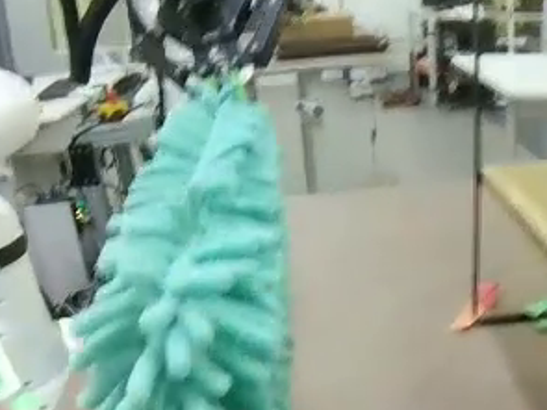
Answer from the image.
In this image, which is closer: the point at (349, 177) or the point at (390, 82)?
The point at (349, 177)

In this image, which is closer: the point at (50, 355) or the point at (23, 175)?
The point at (50, 355)

In this image, which is closer: the point at (423, 54) or the point at (52, 156)?
The point at (52, 156)

What's the range from the camera to the point at (405, 82)?
18.9 feet

Could you tell me how far apart the point at (23, 175) and the point at (50, 355) really are?
6.0 feet

